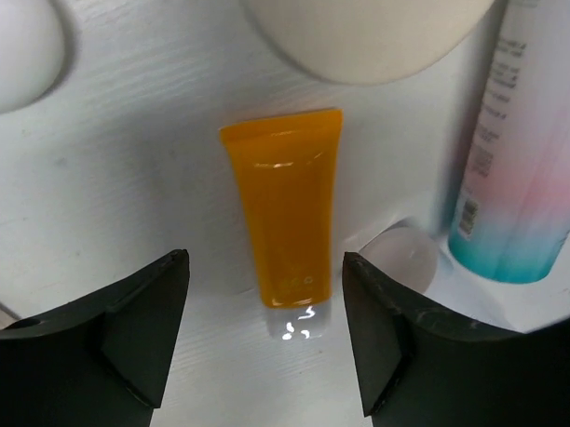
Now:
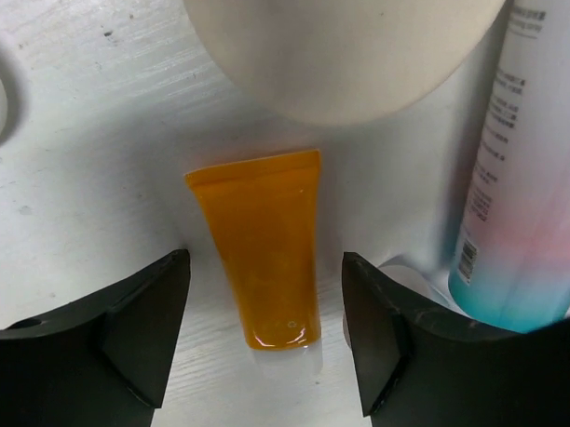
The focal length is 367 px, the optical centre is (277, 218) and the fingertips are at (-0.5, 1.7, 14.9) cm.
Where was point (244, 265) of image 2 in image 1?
[268, 220]
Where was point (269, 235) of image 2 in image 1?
[293, 191]
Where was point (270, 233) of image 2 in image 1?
[294, 190]
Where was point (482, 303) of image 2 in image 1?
[481, 254]
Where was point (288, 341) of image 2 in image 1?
[301, 300]
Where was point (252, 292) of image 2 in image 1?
[273, 249]
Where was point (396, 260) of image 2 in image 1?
[403, 223]
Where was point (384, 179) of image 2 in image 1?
[395, 142]
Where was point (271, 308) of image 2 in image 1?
[289, 264]
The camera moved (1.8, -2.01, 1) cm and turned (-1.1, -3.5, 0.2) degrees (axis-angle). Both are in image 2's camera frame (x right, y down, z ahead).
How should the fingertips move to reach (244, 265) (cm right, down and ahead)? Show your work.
In image 1: (268, 220)
Lens distortion: small
Corrected for the turn = (268, 220) rotated by (1.1, 3.5, -0.2) degrees = (290, 213)
Disparity in y = 213 - 265 = -52 px
Pixels from centre = 213 - 218 = -5 px
Depth = (focal length · move down - pixels from centre · move ahead) / disparity = (367 · (-2.01) - (-5) · 1) / (-52) = (-737.67 - (-5)) / (-52) = -732.67 / (-52) = 14.1 cm
Right of the camera = (x - centre x) · depth / focal length = (244 - 277) · 14.1 / 367 = -1.3 cm
Down from the camera = (y - centre y) · depth / focal length = (265 - 218) · 14.1 / 367 = 1.8 cm
Offset = (right, down, depth) - fingertips = (-1.3, 1.8, 14.1) - (-0.5, 1.7, 14.9) = (-0.8, 0.1, -0.8) cm
Would the fingertips close on that exact spot? yes
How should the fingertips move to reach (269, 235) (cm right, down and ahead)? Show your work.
In image 1: (293, 191)
Lens distortion: small
Corrected for the turn = (293, 191) rotated by (1.1, 3.5, -0.2) degrees = (315, 184)
Disparity in y = 184 - 235 = -51 px
Pixels from centre = 184 - 218 = -34 px
Depth = (focal length · move down - pixels from centre · move ahead) / disparity = (367 · (-2.01) - (-34) · 1) / (-51) = (-737.67 - (-34)) / (-51) = -703.67 / (-51) = 13.8 cm
Right of the camera = (x - centre x) · depth / focal length = (269 - 277) · 13.8 / 367 = -0.3 cm
Down from the camera = (y - centre y) · depth / focal length = (235 - 218) · 13.8 / 367 = 0.6 cm
Offset = (right, down, depth) - fingertips = (-0.3, 0.6, 13.8) - (-0.5, 1.7, 14.9) = (0.2, -1.1, -1.1) cm
Would the fingertips close on that exact spot? maybe
